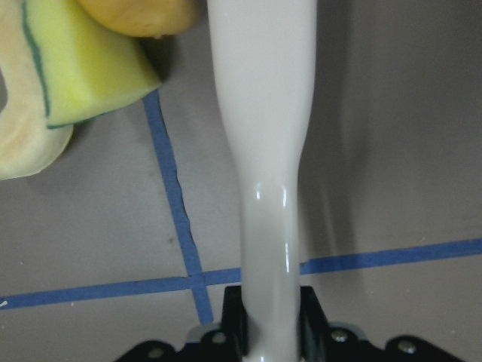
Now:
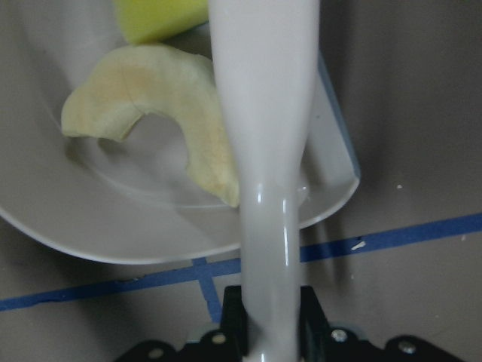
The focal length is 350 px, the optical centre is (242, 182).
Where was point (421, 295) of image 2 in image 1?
[54, 342]
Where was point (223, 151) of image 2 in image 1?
out of view
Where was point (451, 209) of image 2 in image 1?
[61, 281]
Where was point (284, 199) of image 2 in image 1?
moved
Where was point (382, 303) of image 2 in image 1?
[29, 346]
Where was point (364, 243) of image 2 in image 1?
[7, 301]
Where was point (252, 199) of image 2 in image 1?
moved
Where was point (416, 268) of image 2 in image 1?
[47, 323]
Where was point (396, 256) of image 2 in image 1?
[31, 312]
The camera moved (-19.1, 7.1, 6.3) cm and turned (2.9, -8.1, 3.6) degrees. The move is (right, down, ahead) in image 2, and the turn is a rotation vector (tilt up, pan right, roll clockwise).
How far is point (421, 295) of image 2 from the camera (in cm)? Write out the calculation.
Match in image 1: (54, 342)
Lens distortion: small
With the camera's turn undone = (54, 342) rotated by (-2.9, 8.1, -3.6) degrees = (120, 363)
Parallax in x = 120 − 421 = -301 px
Pixels from centre = 120 − 242 = -122 px
Depth = (focal length × move right − pixels from centre × move ahead) / parallax = (350 × (-19.1) − (-122) × 6.3) / (-301) = (-6685 − (-768.6)) / (-301) = -5916.4 / (-301) = 19.7 cm
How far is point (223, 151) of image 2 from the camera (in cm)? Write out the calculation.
Match in image 1: out of view, so can't triangulate
Depth ≈ 17.2 cm
